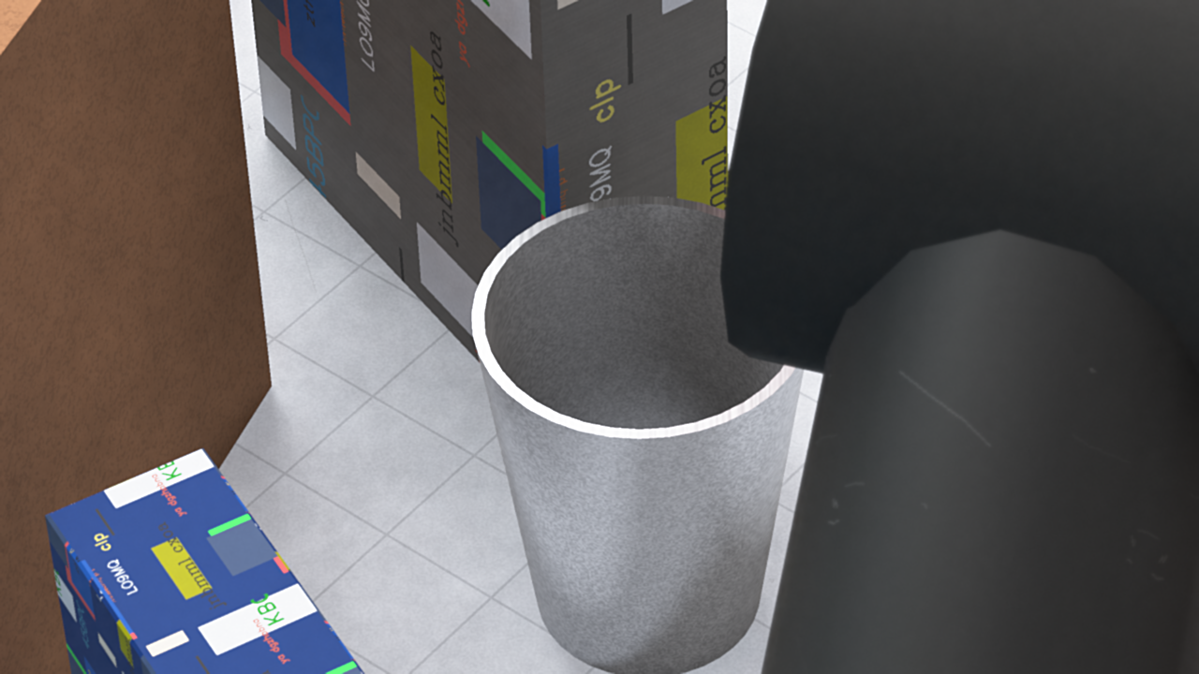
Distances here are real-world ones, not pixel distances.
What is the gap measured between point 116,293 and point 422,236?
0.475ft

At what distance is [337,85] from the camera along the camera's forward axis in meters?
1.276

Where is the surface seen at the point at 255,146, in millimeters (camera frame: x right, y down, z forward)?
(-104, -58, 1343)

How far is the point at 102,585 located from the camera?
999 millimetres

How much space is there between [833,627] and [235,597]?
407 mm

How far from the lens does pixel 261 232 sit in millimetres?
1316

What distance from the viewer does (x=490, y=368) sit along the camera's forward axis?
1.124m

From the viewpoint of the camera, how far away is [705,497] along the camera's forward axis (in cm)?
113.2

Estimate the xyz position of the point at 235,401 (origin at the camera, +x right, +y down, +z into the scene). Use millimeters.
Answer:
(-102, 18, 1248)

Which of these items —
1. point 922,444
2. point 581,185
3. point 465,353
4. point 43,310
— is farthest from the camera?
point 465,353

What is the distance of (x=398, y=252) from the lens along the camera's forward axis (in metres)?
1.292

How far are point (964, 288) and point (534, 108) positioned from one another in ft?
1.817

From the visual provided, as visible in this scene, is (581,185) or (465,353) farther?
(465,353)

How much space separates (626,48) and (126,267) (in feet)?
0.467

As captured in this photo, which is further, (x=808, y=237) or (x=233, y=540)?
(x=233, y=540)

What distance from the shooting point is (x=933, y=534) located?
1.979ft

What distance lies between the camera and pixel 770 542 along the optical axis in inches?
46.73
